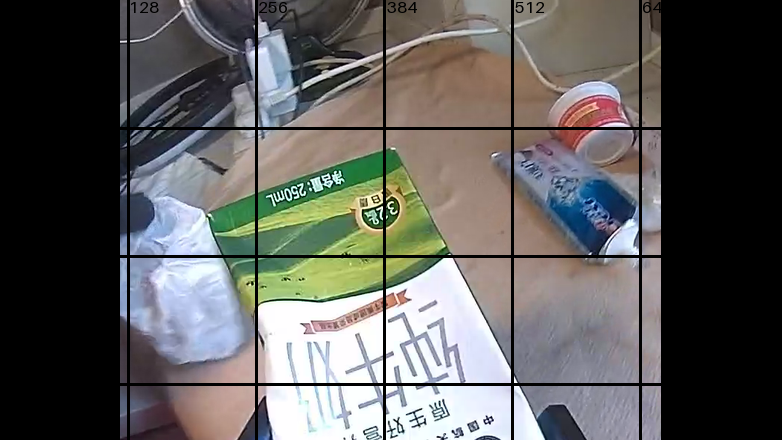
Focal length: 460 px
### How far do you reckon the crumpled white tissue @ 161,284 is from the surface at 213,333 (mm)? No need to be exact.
Approximately 51 mm.

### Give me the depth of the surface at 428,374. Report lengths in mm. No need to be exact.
Approximately 102 mm.

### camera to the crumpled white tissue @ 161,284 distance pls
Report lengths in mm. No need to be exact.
Approximately 223 mm.

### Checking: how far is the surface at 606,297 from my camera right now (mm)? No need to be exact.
Approximately 267 mm.

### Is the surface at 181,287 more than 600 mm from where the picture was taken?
No.

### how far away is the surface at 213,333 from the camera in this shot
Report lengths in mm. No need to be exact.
Approximately 257 mm.

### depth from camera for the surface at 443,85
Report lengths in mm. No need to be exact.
Approximately 506 mm.

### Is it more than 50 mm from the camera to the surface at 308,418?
Yes.

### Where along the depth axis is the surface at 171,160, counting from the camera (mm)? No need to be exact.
Approximately 520 mm.

